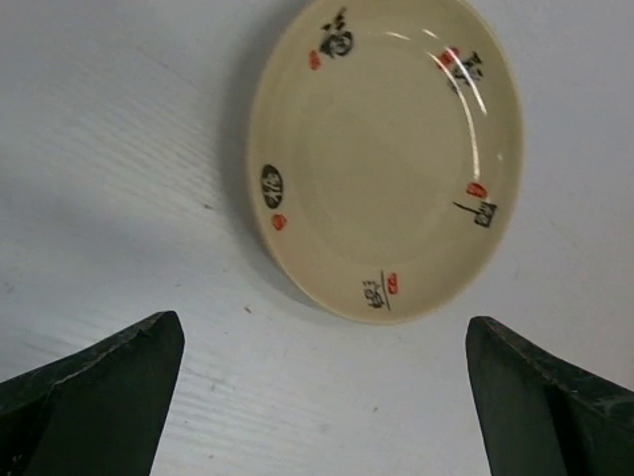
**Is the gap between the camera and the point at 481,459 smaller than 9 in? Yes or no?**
no

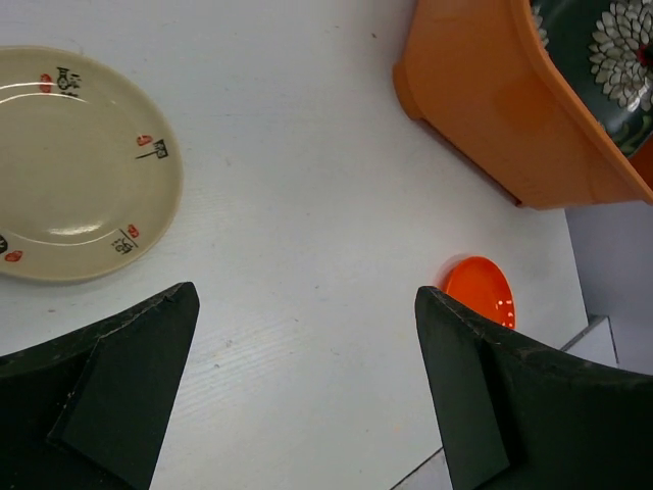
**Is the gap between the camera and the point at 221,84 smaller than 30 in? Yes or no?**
yes

